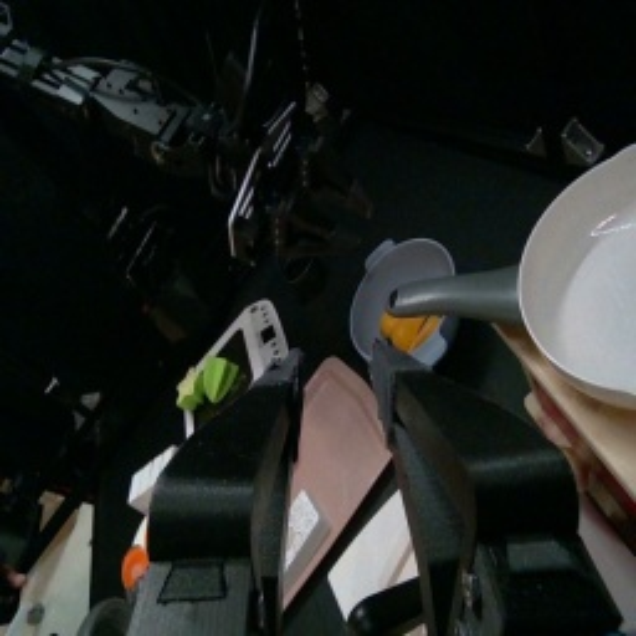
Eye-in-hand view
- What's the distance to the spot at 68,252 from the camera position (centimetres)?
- 75.6 cm
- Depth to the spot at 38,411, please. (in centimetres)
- 82.2 cm
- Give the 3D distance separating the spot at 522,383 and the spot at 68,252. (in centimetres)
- 80.1 cm
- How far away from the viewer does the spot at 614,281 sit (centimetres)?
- 21.0 cm
